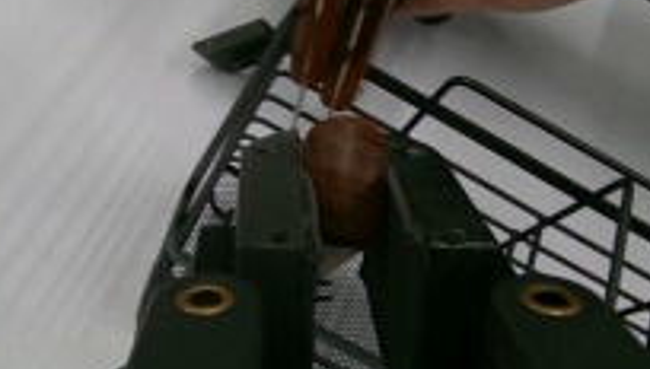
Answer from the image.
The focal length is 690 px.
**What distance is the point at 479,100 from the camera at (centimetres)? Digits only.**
39

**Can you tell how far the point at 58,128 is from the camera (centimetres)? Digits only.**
30

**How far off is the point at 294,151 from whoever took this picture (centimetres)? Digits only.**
10

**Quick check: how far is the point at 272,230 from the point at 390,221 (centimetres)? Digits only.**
2

